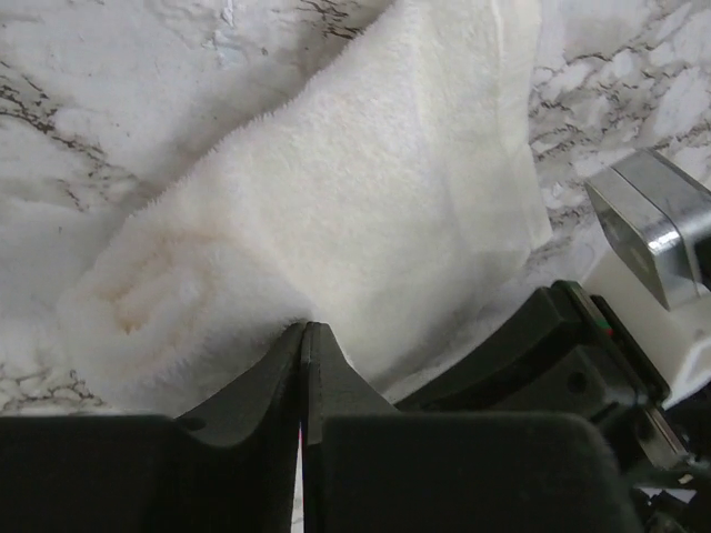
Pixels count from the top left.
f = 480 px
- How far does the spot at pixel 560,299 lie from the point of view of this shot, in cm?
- about 19.4 cm
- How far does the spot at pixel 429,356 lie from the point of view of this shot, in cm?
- about 24.9 cm
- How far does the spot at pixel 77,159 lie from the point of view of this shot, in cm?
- about 13.1 cm
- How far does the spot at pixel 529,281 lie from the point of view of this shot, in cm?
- about 30.7 cm
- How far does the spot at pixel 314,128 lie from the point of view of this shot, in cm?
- about 15.4 cm
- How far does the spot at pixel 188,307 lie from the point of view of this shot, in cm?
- about 14.1 cm
